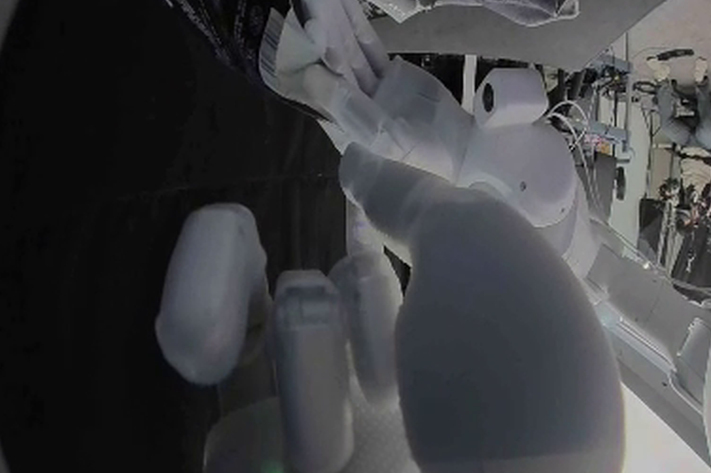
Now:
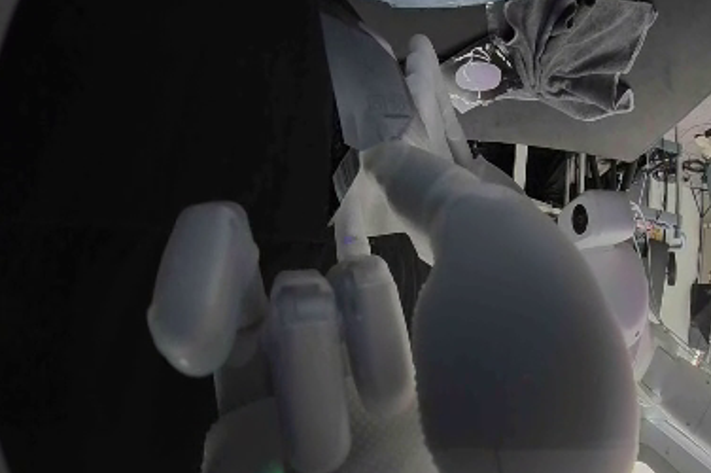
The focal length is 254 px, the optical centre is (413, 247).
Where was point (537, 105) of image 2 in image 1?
[479, 10]
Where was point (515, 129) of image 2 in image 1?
[457, 36]
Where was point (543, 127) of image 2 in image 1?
[487, 34]
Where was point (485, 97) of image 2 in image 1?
[423, 3]
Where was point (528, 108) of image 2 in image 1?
[470, 14]
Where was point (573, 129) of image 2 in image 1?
[518, 36]
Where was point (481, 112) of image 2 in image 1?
[421, 20]
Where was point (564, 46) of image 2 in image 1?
out of view
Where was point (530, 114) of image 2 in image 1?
[472, 20]
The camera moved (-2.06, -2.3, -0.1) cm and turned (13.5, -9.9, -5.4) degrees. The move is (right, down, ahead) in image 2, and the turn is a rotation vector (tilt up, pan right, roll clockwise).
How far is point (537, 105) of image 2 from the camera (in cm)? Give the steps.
Same point in image 1: (479, 10)
Lens distortion: too large to triangulate
Depth by eye ≈ 45.9 cm
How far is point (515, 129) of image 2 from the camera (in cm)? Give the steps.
Same point in image 1: (457, 36)
Lens distortion: too large to triangulate
Depth by eye ≈ 57.7 cm
